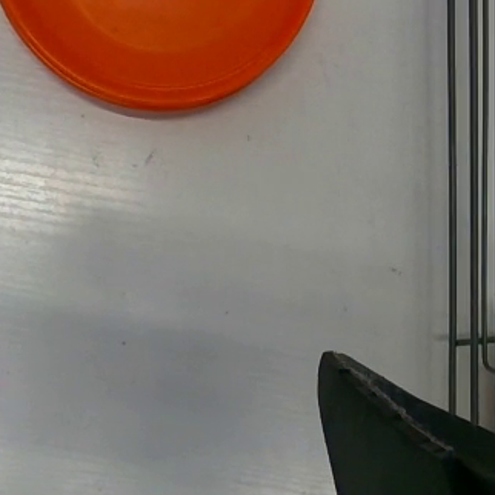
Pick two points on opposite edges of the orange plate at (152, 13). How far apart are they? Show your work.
Actual size ≈ 13.6 cm
Edges: (8, 15), (306, 15)
Apparent size = 306 − 8 = 298 px
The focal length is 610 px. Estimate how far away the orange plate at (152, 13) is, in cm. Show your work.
Distance from the camera = focal length × actual size / apparent size = 610 × 13.6 / 298 = 27.8 cm
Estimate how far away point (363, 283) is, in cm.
31.8
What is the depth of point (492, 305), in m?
0.330
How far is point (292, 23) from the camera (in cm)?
28.2
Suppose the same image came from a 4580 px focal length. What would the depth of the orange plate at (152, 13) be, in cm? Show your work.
Distance from the camera = focal length × actual size / apparent size = 4580 × 13.6 / 298 = 209.0 cm
